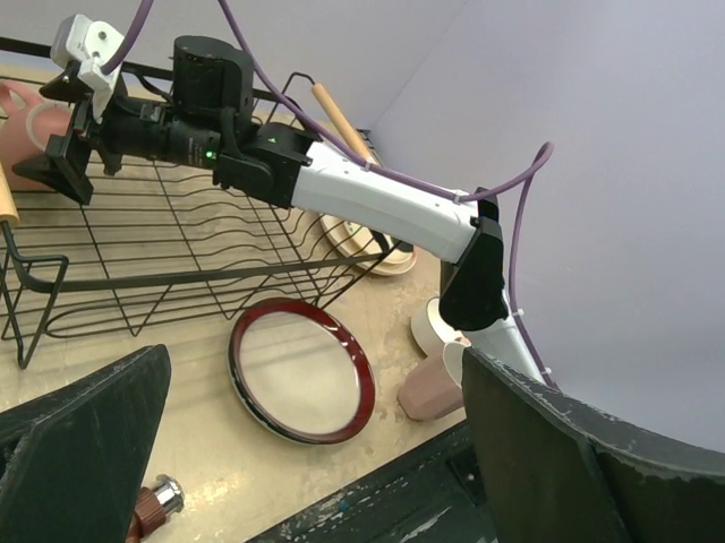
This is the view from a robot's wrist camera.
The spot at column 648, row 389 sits 0.868 m from the camera.
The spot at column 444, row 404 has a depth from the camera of 0.655 m.
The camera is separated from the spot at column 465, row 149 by 1.077 m.
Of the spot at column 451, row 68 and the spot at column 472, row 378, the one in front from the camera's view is the spot at column 472, row 378.
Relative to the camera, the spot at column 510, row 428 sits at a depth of 0.108 m.
